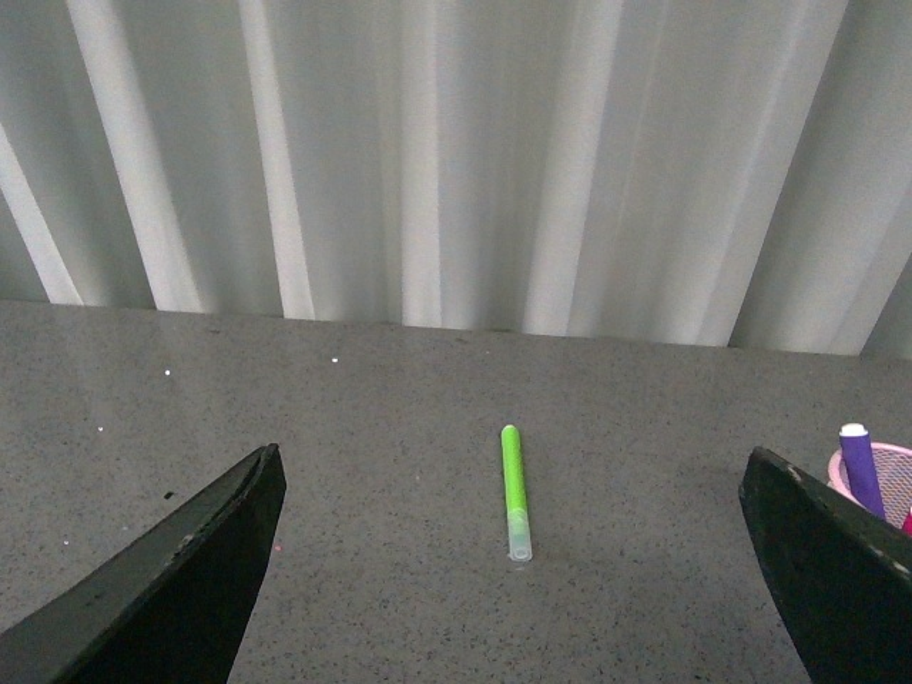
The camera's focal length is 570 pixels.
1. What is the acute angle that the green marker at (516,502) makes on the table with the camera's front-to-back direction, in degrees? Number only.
1
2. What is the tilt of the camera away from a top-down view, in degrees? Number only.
59
